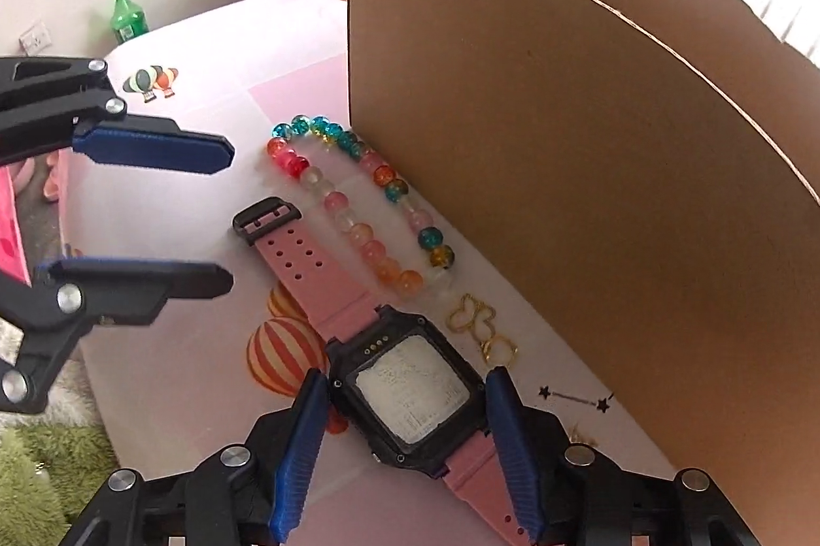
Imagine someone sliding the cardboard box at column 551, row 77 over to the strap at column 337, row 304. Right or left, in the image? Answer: left
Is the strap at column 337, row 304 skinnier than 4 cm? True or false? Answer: true
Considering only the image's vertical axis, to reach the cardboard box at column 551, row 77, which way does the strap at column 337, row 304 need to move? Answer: up
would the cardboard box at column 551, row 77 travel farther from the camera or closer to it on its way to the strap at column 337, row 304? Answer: farther
